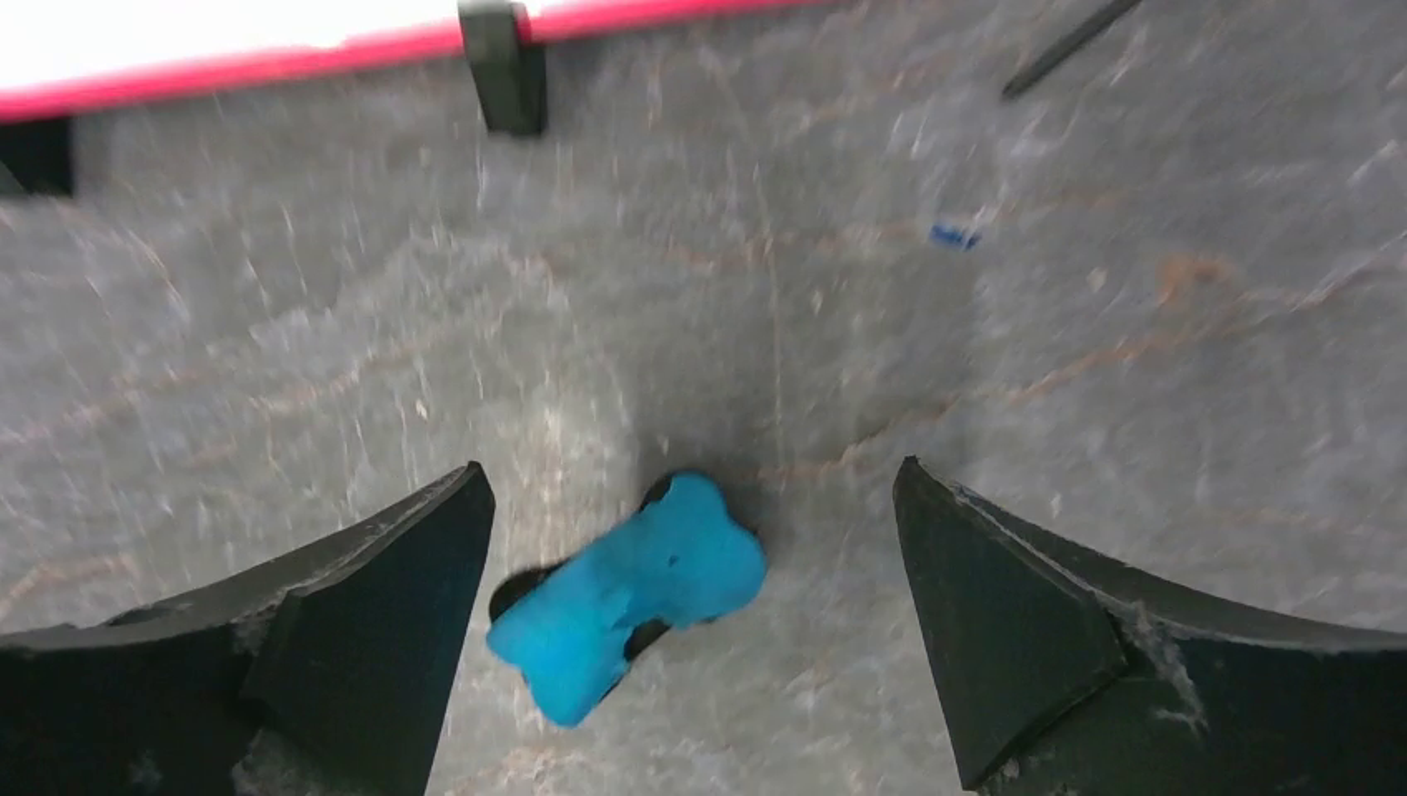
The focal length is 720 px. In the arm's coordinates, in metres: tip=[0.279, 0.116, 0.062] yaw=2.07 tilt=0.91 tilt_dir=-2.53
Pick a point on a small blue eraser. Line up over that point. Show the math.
Small blue eraser: at (631, 599)
Spot straight below the gripper: (720, 462)
Gap right in the picture ≈ -0.019 m
Gap up in the picture ≈ -0.032 m
Picture right, in the arm's axes = (cos(yaw), sin(yaw)) = (cos(2.07), sin(2.07)) = (-0.479, 0.878)
Picture up, in the arm's axes = (-sin(yaw), cos(yaw)) = (-0.878, -0.479)
Move = gap right × picture right + gap up × picture up = -0.019 × (-0.479, 0.878) + (-0.032) × (-0.878, -0.479) = (0.037, -0.001) m
New position = tip + move = (0.279, 0.116) + (0.037, -0.001) = (0.316, 0.115) m
Length of the move = √(0.037² + (-0.001)²) = 0.037 m
Lined up to begin with (within 0.02 m)? 0.037 ≥ 0.02, so no
